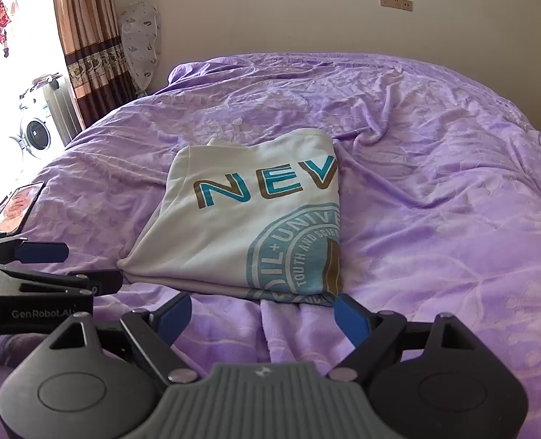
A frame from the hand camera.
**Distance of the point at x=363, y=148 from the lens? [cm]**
I'd estimate 46.7 cm.

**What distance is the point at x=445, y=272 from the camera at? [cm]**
The point at x=445, y=272 sits about 19.0 cm away.

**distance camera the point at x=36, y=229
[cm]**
It's 27.3 cm away.

